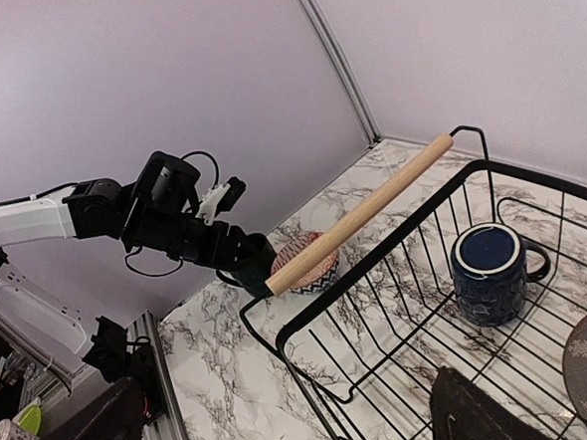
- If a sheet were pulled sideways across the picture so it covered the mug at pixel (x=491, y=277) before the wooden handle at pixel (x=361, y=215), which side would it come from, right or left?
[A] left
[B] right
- B
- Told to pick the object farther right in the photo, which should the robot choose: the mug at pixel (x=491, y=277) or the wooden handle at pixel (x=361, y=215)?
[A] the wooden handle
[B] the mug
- B
